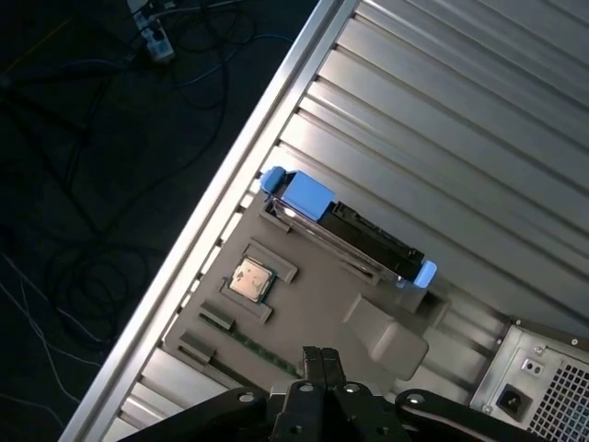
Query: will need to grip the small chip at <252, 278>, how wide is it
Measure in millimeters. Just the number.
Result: 36
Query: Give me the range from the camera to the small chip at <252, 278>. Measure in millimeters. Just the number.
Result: 353
